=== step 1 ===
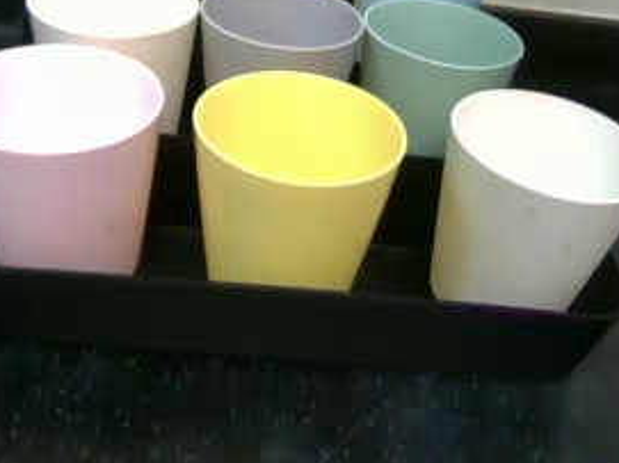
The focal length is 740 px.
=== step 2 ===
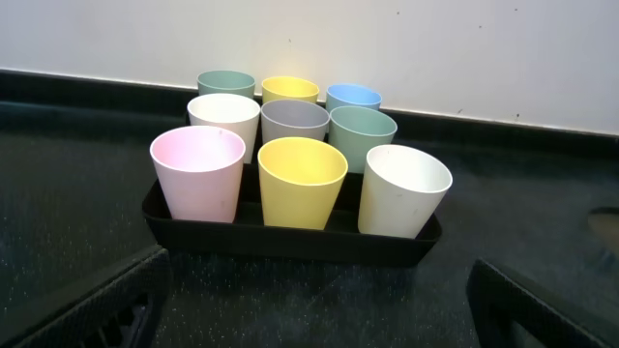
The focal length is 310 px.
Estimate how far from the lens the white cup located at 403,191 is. That's 10.1 in.
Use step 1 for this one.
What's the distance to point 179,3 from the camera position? About 13.9 in.
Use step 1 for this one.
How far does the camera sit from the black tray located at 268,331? Its depth is about 11.1 in.
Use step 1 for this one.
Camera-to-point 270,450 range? 10.4 in, roughly.
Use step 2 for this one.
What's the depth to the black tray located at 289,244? 10.9 in from the camera.
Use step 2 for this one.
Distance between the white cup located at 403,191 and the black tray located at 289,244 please ~4.3 in
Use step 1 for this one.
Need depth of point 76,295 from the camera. Somewhere near 10.5 in.
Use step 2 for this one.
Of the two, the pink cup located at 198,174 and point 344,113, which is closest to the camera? Looks like the pink cup located at 198,174.
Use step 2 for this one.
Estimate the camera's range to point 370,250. Roughly 11.1 in from the viewpoint.
